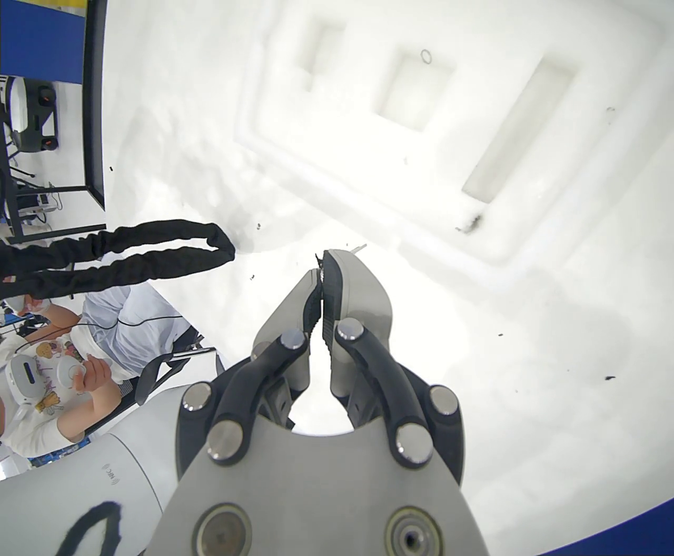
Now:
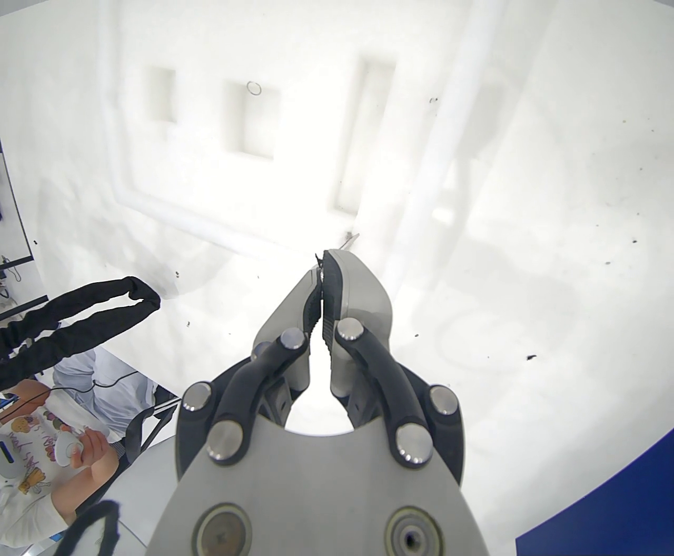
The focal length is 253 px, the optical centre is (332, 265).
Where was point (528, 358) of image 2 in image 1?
[607, 378]
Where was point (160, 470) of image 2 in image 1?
[176, 413]
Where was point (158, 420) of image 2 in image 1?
[169, 368]
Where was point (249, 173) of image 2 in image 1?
[391, 139]
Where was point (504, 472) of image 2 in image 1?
[539, 490]
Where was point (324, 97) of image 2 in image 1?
[499, 82]
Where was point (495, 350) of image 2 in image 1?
[578, 365]
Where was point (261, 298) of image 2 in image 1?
hidden
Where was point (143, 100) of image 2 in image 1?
[297, 47]
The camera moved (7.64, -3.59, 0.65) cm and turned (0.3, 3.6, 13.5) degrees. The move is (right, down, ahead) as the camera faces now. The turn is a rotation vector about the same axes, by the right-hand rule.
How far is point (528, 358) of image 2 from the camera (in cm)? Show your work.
Match in image 1: (607, 378)
Lens distortion: too large to triangulate
Estimated depth ≈ 20.0 cm
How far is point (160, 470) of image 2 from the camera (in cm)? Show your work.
Match in image 1: (176, 413)
Lens distortion: too large to triangulate
Estimated depth ≈ 46.6 cm
